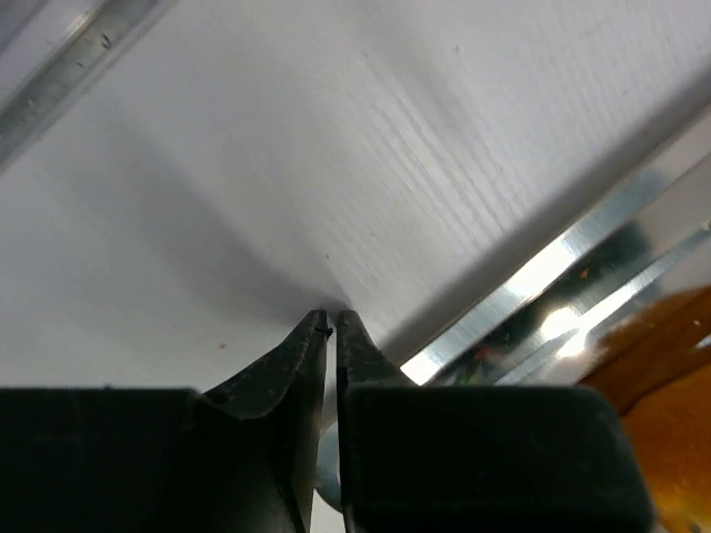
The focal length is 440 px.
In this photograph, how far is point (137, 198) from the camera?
133mm

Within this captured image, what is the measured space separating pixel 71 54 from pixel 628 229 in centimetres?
17.5

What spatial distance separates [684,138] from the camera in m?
0.128

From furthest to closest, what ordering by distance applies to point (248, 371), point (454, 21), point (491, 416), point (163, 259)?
point (163, 259), point (454, 21), point (248, 371), point (491, 416)

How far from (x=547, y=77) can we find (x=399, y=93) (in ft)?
0.139

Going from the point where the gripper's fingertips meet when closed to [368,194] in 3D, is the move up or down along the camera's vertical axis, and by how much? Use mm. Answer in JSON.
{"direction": "up", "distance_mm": 40}

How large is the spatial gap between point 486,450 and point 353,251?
11.5 cm

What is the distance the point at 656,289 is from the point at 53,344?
21.5cm

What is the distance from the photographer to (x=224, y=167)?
0.130 meters

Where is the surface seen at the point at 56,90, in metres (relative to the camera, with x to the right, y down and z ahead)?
(-0.081, -0.050, 0.120)

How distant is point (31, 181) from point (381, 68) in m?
0.109

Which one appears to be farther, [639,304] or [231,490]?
[639,304]

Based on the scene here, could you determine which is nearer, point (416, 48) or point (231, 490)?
point (231, 490)

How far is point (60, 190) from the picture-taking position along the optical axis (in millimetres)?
131

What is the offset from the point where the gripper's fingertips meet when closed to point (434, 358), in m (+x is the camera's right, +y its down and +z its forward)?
(0.037, 0.015, 0.009)

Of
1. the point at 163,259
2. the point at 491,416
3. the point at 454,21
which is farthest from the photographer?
the point at 163,259

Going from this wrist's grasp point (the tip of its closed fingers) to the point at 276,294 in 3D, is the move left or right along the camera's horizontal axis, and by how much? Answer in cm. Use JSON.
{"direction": "left", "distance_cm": 1.9}

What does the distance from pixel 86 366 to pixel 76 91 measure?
0.311 ft

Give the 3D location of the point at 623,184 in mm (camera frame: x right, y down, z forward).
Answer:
(86, -27, 134)

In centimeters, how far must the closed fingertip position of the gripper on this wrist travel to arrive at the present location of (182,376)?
6.1

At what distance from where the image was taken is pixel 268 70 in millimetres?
120

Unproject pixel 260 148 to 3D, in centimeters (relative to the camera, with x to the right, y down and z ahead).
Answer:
(-2.5, -3.6, 12.8)

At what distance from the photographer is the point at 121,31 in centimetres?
11.5

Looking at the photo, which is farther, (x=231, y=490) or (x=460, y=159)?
(x=460, y=159)

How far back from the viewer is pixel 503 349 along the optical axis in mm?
161

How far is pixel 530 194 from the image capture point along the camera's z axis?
0.452 feet

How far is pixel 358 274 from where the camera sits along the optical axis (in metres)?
0.147
